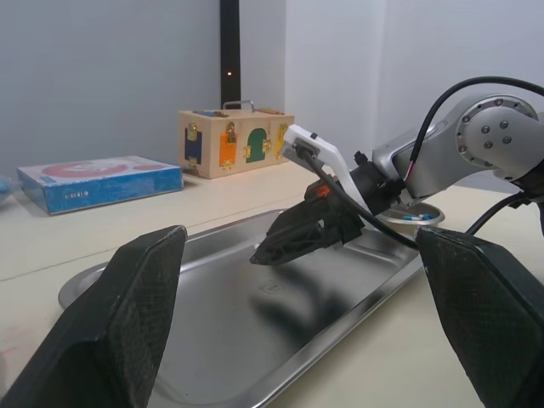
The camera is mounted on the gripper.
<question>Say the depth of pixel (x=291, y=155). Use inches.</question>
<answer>12.0</answer>
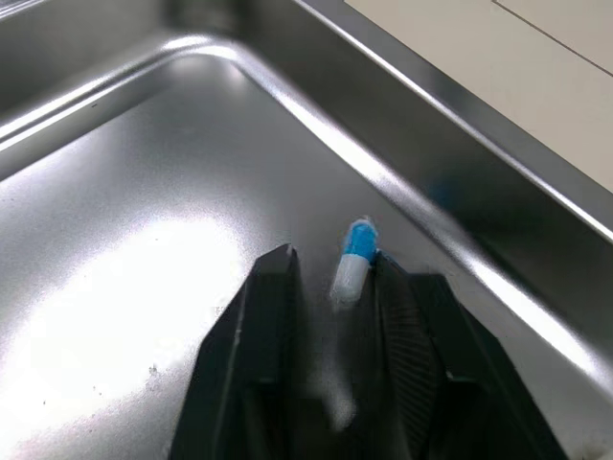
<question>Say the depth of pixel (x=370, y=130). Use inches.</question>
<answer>4.9</answer>
